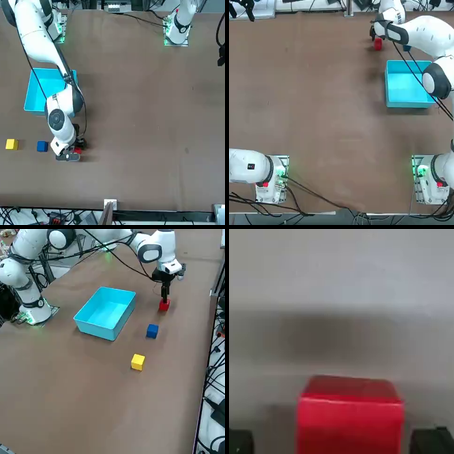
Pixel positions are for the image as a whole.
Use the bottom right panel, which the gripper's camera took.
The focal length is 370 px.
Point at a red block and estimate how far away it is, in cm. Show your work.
Position in the image: (350, 438)
Opposite edges: (295, 434), (401, 441)
Size in the image = sqrt((401 - 295)^2 + (441 - 434)^2) = 106 px
Real size: about 4.9 cm
Distance = focal length * real size / size in the image = 370 * 4.9 / 106 = 17.1 cm
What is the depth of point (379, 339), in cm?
21.6
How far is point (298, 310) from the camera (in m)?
0.215
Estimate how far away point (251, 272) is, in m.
0.214
